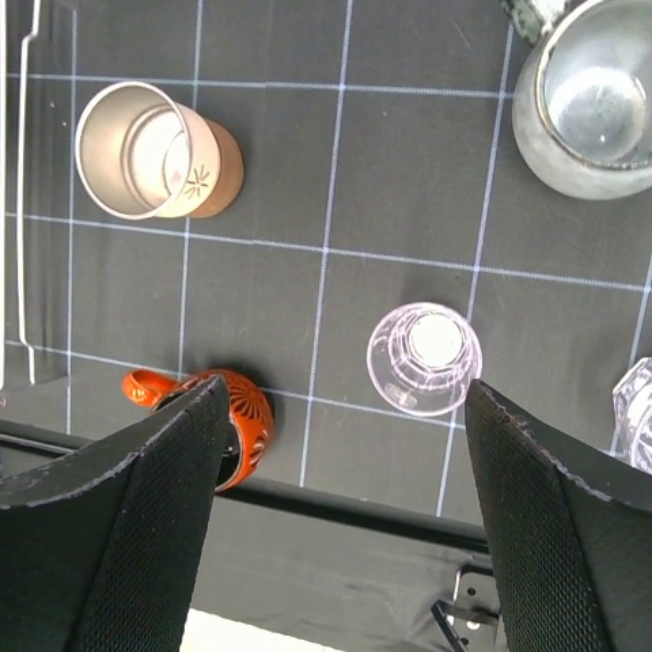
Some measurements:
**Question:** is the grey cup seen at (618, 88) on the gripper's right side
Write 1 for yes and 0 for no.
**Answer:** 1

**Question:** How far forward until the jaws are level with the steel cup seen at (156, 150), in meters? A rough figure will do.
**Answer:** 0.25 m

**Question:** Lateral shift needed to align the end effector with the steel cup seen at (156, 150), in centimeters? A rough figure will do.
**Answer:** 14 cm to the left

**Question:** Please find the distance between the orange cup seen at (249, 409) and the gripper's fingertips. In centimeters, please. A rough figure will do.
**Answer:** 22 cm

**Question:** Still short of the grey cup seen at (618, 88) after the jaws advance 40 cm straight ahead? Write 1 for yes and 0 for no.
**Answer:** 0

